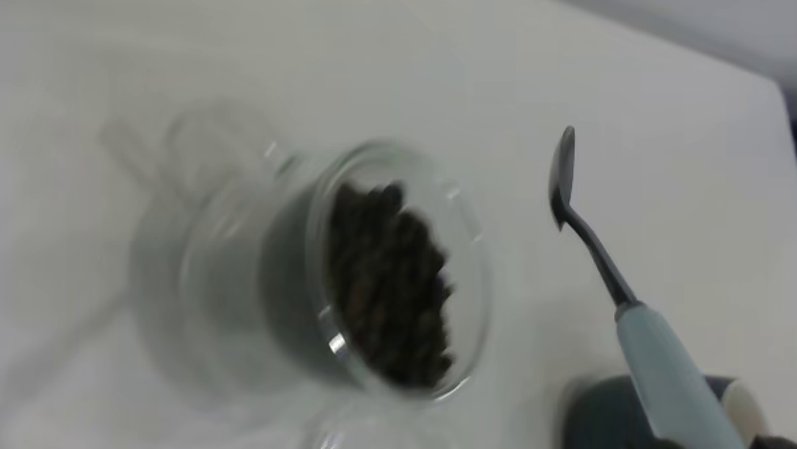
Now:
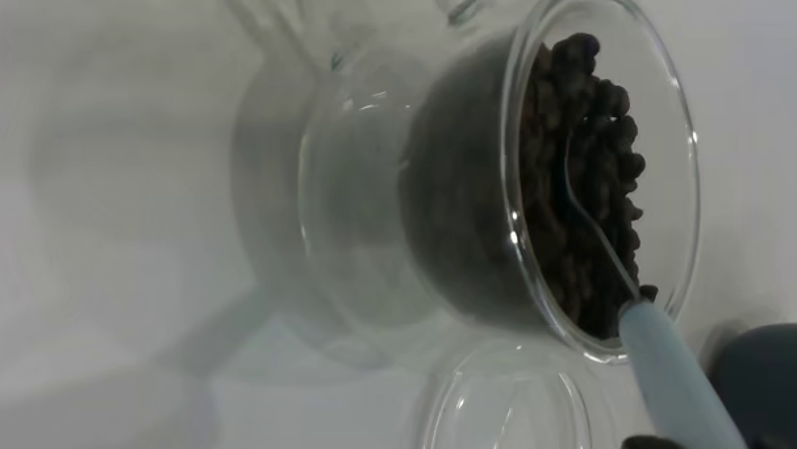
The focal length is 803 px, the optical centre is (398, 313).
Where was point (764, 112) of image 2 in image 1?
[596, 198]
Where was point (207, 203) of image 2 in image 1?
[110, 308]
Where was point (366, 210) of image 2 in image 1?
[241, 303]
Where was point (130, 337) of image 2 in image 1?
[54, 413]
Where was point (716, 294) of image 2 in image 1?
[564, 350]
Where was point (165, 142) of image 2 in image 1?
[75, 267]
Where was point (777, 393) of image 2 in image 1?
[613, 426]
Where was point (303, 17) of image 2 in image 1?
[180, 165]
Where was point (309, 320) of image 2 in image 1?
[199, 392]
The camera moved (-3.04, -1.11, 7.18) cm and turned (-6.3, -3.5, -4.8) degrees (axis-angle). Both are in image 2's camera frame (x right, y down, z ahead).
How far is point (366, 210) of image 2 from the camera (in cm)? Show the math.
In image 1: (241, 303)
Lens distortion: small
Corrected for the turn = (241, 303) rotated by (6.3, 3.5, 4.8) degrees = (295, 204)
Disparity in x = 295 - 366 = -71 px
Pixels from centre = 295 - 398 = -103 px
Depth = (focal length · move right - pixels from centre · move ahead) / disparity = (803 · (-3.04) - (-103) · 7.18) / (-71) = (-2441.12 - (-739.54)) / (-71) = -1701.58 / (-71) = 24.0 cm
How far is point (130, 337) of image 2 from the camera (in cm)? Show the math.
In image 1: (54, 413)
Lens distortion: small
Corrected for the turn = (54, 413) rotated by (6.3, 3.5, 4.8) degrees = (109, 297)
Disparity in y = 297 - 337 = -40 px
Pixels from centre = 297 - 313 = -16 px
Depth = (focal length · move down - pixels from centre · move ahead) / disparity = (803 · (-1.11) - (-16) · 7.18) / (-40) = (-891.33 - (-114.88)) / (-40) = -776.45 / (-40) = 19.4 cm
